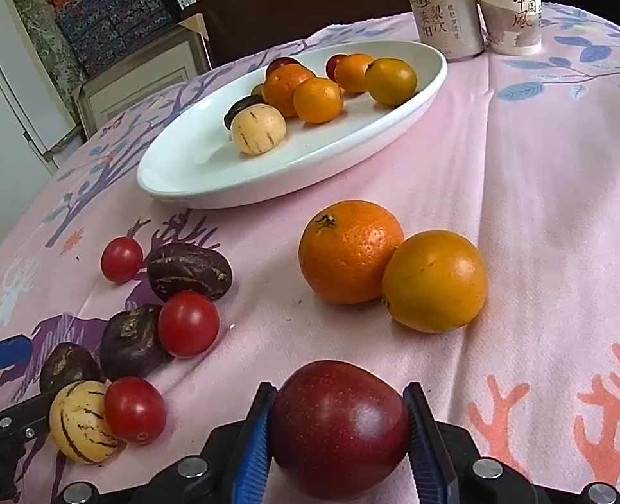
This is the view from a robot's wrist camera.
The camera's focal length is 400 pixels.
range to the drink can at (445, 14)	30.5 cm
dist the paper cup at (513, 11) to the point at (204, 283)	34.0 cm
